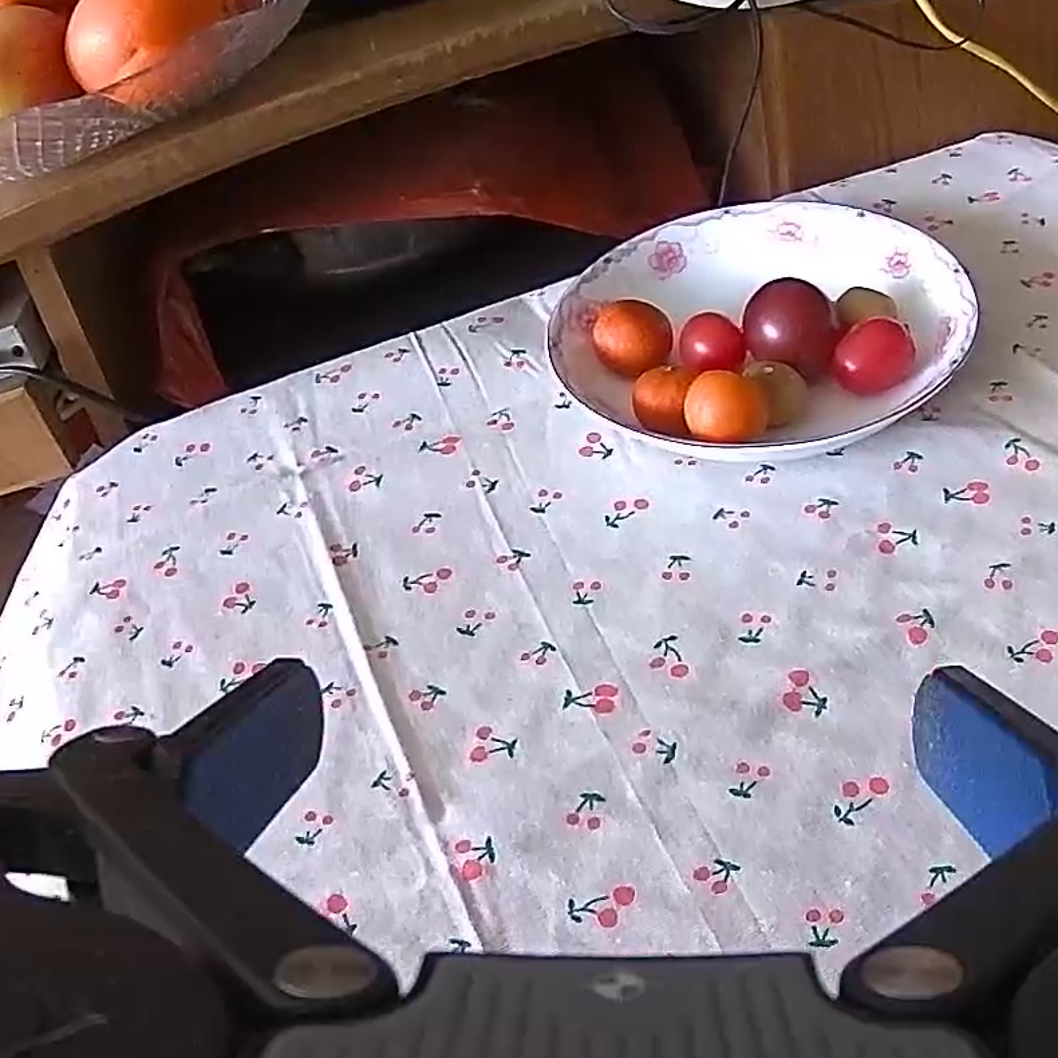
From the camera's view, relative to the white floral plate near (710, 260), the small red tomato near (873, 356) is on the right.
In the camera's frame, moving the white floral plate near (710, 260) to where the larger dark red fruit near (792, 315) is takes 24 mm to the right, 36 mm down and 83 mm back.
